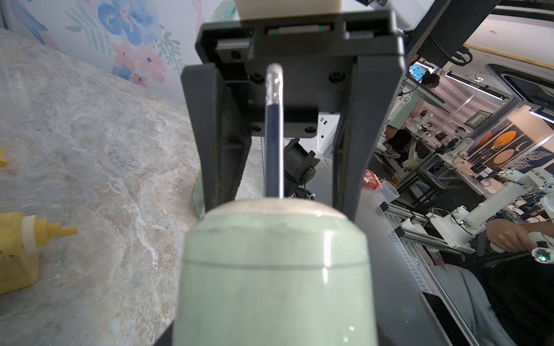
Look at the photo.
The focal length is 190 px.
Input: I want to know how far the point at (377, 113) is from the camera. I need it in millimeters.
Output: 84 mm
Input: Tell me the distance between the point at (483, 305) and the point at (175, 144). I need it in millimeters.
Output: 1108 mm
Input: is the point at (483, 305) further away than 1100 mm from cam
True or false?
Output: false
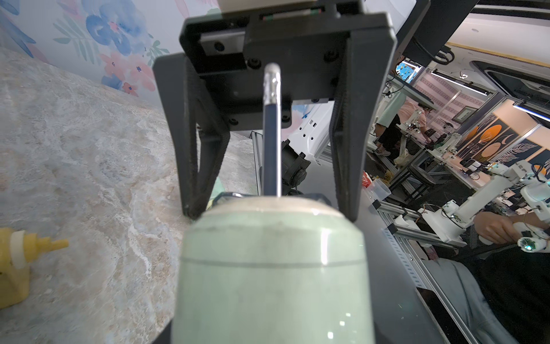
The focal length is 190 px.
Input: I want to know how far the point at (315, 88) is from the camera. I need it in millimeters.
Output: 120 mm
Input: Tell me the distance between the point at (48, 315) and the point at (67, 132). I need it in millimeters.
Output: 326 mm
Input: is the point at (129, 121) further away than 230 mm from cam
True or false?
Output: true
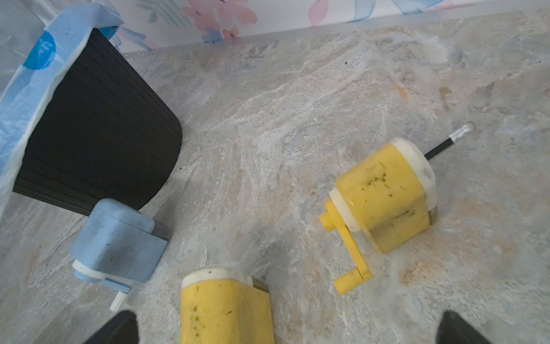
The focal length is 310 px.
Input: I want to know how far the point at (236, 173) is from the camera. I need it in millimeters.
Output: 392 mm
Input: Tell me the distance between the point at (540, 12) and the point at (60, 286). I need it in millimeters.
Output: 655 mm
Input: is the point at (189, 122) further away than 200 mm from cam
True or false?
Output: true
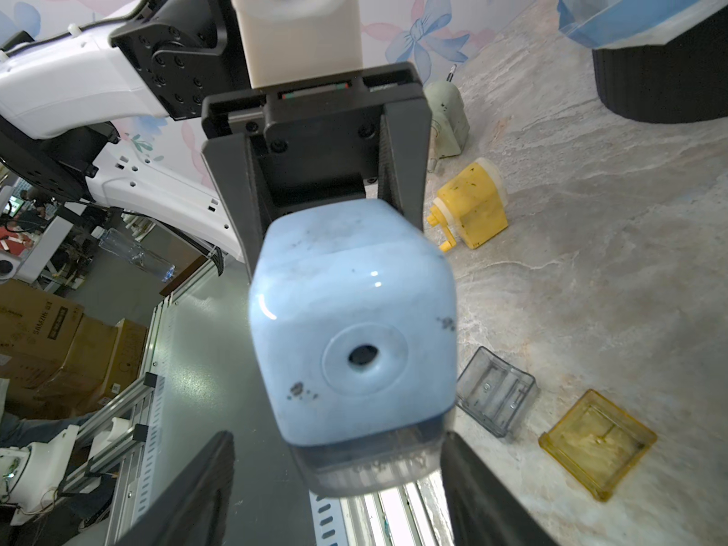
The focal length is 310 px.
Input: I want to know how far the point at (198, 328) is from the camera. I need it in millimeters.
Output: 665 mm
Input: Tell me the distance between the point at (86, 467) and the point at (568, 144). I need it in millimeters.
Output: 1023 mm
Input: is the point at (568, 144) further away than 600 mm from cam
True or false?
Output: false
